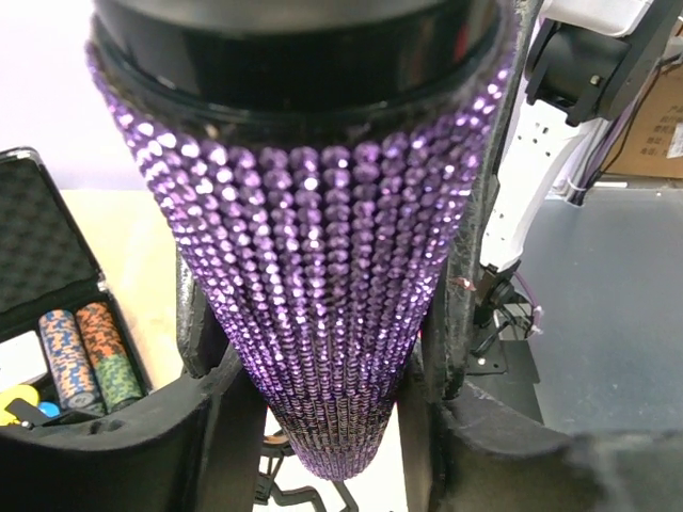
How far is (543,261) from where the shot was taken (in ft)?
2.445

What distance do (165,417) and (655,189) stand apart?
3.406 ft

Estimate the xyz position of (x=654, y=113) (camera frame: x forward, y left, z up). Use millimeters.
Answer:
(773, -545, 248)

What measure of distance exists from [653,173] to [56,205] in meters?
1.015

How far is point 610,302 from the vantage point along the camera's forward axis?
69.4 centimetres

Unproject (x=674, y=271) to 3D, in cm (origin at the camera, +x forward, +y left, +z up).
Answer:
(73.6, -55.5, -2.6)

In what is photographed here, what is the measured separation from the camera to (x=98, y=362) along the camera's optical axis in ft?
1.874

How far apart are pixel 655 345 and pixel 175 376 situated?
67.7 centimetres

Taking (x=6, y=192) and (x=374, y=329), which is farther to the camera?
(x=6, y=192)

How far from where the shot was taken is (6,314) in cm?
61.6

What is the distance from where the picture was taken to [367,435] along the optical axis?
123mm

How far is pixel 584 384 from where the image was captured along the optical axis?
0.602 m

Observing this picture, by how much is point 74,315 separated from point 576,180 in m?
0.845

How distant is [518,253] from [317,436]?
1.622 ft

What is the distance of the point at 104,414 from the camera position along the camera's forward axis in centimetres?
53.7

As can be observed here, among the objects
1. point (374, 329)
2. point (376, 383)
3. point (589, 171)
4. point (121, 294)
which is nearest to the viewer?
point (374, 329)

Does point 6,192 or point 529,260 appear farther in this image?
point 529,260

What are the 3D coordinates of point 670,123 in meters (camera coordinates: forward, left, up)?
(0.790, -0.586, 0.237)

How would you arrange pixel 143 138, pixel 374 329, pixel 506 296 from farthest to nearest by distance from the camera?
pixel 506 296 > pixel 374 329 > pixel 143 138

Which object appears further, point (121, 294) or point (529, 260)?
point (529, 260)

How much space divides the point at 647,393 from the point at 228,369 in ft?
2.215

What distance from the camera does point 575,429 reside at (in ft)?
1.844

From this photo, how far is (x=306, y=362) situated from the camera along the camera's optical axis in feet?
0.271
